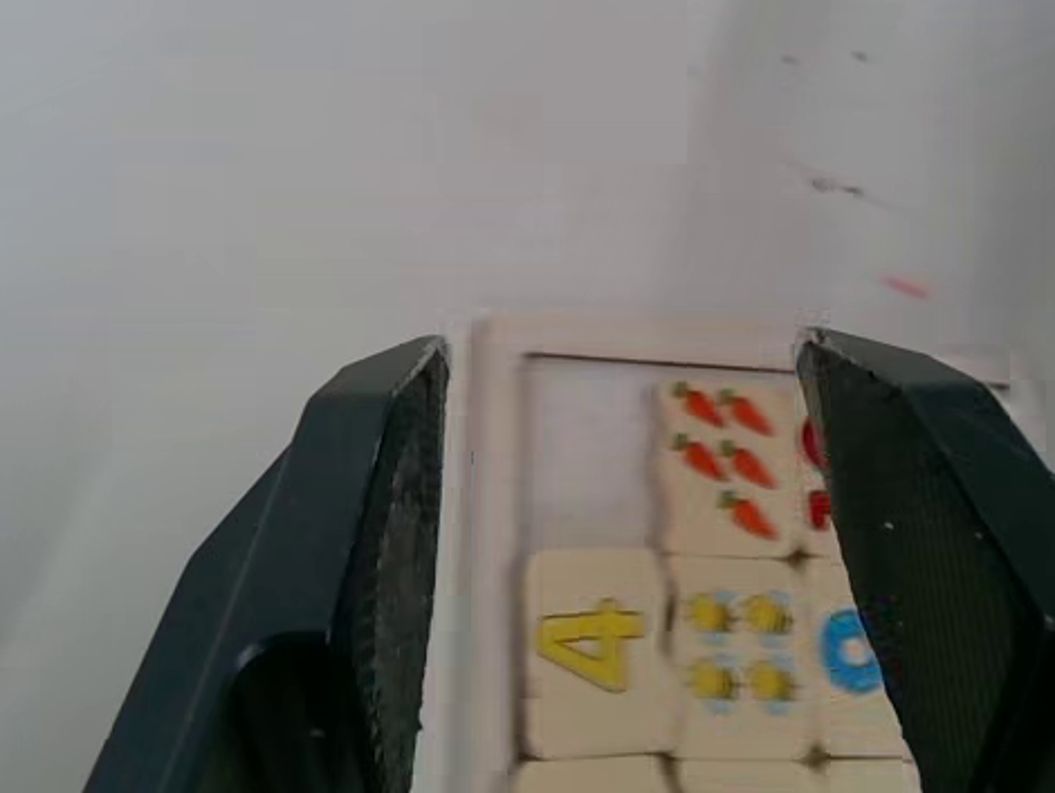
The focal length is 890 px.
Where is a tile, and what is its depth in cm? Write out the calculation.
Pixel: (600, 688)
Edges: (526, 655), (663, 651)
Size in the image = sqrt((663 - 526)**2 + (655 - 651)**2) = 137 px
Actual size ~ 2.6 cm
Distance = focal length * actual size / size in the image = 890 * 2.6 / 137 = 16.9 cm
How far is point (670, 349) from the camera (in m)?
0.193
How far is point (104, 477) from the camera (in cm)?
16.2
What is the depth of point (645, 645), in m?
0.166
